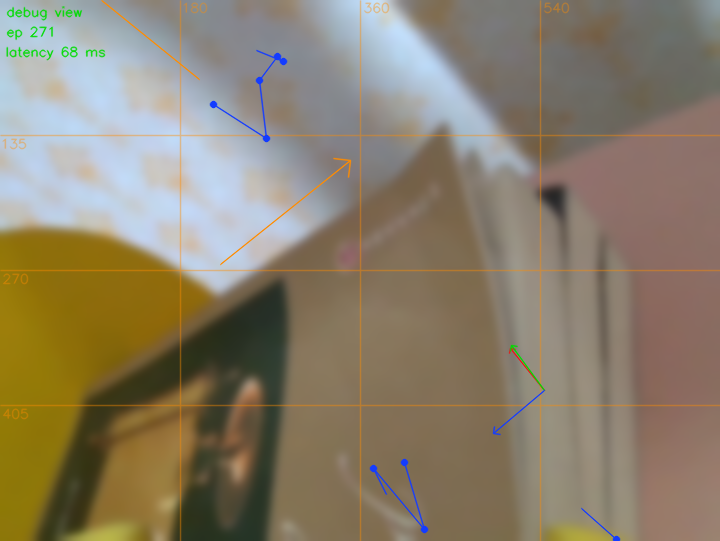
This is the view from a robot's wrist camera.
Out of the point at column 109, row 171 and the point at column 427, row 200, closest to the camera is the point at column 427, row 200.
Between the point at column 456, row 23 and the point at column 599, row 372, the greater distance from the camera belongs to the point at column 456, row 23.
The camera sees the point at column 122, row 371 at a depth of 0.246 m.
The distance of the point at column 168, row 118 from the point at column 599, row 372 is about 0.453 m.
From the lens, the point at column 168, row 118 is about 0.512 m away.
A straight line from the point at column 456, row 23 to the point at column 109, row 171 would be 0.346 m long.
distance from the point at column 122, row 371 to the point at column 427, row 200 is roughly 0.165 m
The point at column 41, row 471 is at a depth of 0.240 m.
